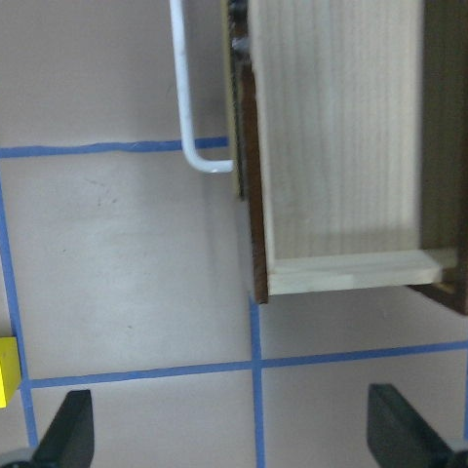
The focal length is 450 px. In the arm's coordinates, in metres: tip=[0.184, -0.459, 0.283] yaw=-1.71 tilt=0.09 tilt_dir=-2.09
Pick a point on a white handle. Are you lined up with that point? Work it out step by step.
White handle: pixel (196, 161)
Going straight down, the gripper lands at: (181, 250)
Gap right in the picture ~ 0.004 m
Gap up in the picture ~ 0.085 m
Picture right, in the arm's axes = (cos(yaw), sin(yaw)) = (cos(-1.71), sin(-1.71)) = (-0.139, -0.990)
Picture up, in the arm's axes = (-sin(yaw), cos(yaw)) = (0.990, -0.139)
Move = gap right * picture right + gap up * picture up = 0.004 * (-0.139, -0.990) + 0.085 * (0.990, -0.139) = (0.084, -0.016) m
Target = tip + move = (0.184, -0.459) + (0.084, -0.016) = (0.268, -0.475) m
Length of the move = sqrt(0.084**2 + (-0.016)**2) = 0.086 m
Lined up (within 0.02 m)? 0.086 >= 0.02, so no
